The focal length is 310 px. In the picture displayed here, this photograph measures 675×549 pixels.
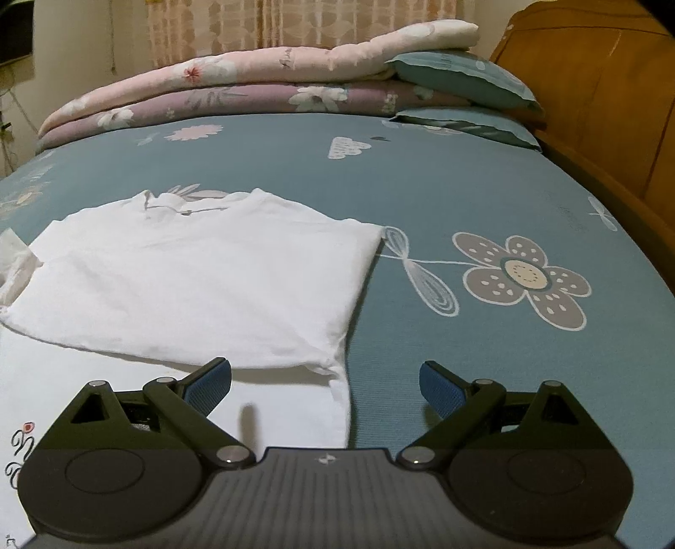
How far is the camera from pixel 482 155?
54.8 centimetres

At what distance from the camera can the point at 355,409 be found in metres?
0.167

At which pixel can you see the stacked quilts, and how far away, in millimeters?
(252, 85), 773 millimeters

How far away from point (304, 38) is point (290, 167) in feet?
6.590

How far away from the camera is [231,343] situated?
19.0 centimetres

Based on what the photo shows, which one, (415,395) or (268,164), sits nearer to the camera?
(415,395)

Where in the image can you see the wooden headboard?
(611, 105)

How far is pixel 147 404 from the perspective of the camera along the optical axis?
0.255ft

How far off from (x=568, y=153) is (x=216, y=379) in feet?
2.745

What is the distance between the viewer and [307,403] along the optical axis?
166 mm

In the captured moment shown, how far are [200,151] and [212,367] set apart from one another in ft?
1.742

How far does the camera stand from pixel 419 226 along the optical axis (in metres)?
0.317

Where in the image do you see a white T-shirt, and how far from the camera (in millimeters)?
(210,287), 228 millimeters

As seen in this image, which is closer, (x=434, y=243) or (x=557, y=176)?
(x=434, y=243)

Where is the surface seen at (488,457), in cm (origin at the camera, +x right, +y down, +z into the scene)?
(3.3, 3.3, 5.1)

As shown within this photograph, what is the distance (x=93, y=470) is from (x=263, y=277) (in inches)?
7.99

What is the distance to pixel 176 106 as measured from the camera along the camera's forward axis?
798mm

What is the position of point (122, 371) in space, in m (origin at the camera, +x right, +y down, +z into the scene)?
(-0.137, 0.054, 0.175)

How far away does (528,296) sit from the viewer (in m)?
0.240

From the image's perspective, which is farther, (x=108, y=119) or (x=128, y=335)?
(x=108, y=119)

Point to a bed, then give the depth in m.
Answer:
(484,190), 0.408 m
